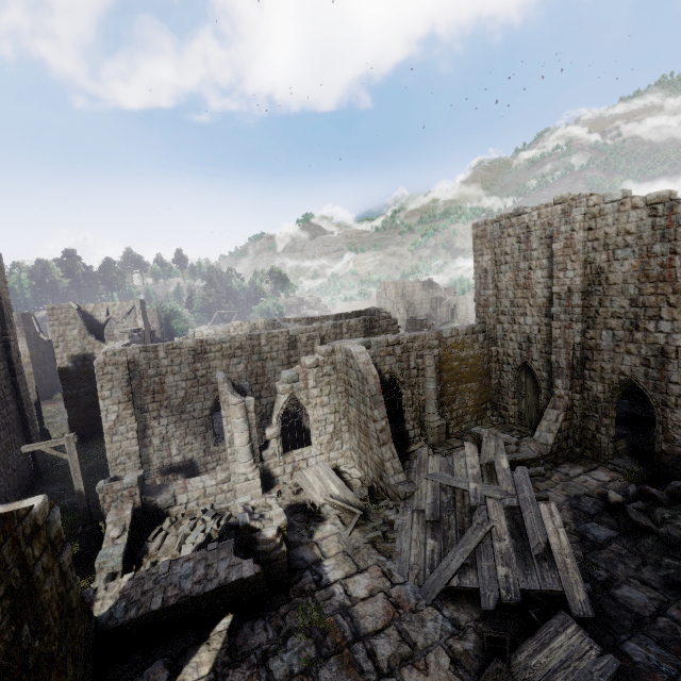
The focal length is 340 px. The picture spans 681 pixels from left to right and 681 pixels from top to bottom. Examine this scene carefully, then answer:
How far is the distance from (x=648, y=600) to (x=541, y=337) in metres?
11.3

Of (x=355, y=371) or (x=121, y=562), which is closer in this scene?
(x=121, y=562)

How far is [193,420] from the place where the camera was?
17.5 meters

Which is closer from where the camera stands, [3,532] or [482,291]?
[3,532]

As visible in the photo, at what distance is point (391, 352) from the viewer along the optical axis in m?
17.6

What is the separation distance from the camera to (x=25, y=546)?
588 cm

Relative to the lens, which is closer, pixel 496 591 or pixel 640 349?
pixel 496 591

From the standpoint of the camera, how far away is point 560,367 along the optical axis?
53.0 feet

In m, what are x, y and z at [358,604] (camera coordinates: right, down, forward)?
(0.48, 7.26, 9.35)

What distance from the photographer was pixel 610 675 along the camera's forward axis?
20.9 ft

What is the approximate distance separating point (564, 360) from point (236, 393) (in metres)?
15.1

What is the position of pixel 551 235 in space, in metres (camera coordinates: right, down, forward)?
(10.09, -5.01, 16.27)

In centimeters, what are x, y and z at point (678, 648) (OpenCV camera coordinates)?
(759, 692, 765)

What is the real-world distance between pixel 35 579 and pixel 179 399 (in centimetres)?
1147

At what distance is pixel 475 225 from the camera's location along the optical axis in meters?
20.0

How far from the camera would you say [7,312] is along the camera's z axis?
19234 millimetres

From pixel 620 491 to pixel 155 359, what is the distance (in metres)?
20.8

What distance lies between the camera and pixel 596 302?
48.8ft

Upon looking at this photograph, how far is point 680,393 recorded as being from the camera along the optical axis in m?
12.6

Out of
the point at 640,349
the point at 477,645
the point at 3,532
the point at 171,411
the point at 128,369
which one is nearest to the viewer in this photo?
the point at 3,532

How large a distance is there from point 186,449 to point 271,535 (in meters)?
9.53

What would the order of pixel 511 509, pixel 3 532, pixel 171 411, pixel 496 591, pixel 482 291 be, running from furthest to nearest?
1. pixel 482 291
2. pixel 171 411
3. pixel 511 509
4. pixel 496 591
5. pixel 3 532

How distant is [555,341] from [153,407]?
19811mm
